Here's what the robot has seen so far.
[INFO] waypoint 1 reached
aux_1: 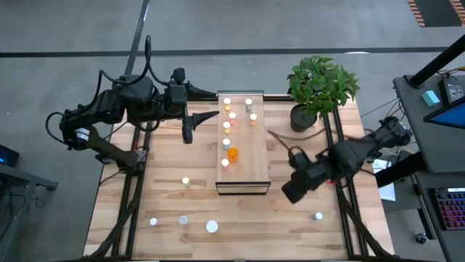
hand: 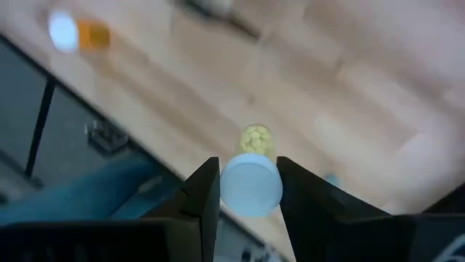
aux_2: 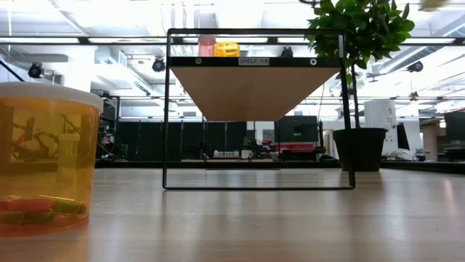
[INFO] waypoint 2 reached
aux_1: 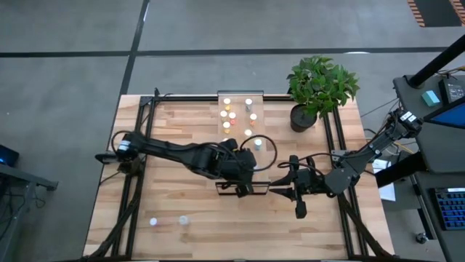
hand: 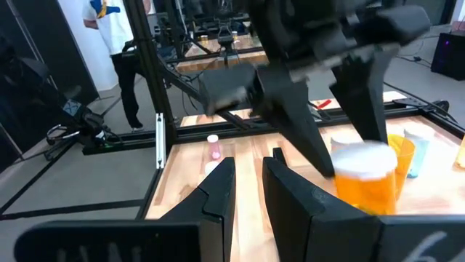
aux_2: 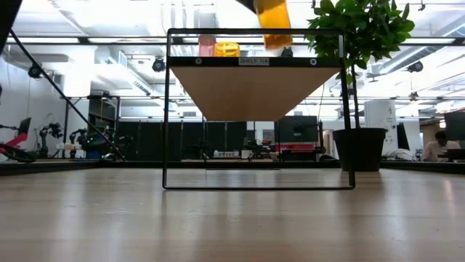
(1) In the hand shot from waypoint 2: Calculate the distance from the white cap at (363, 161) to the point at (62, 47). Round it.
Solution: Around 4.03 meters.
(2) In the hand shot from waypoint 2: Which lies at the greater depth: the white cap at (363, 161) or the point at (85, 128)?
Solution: The point at (85, 128).
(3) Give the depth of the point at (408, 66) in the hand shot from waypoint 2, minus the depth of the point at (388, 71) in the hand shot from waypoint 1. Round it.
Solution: 3.12 meters.
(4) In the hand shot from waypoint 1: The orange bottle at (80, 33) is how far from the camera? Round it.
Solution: Around 0.32 meters.
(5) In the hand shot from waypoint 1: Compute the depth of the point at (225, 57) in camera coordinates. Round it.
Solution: Around 0.33 meters.
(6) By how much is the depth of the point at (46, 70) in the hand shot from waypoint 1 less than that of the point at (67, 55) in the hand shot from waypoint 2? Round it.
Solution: 2.84 meters.
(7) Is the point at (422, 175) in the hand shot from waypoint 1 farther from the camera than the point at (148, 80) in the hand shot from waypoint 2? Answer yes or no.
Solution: No.
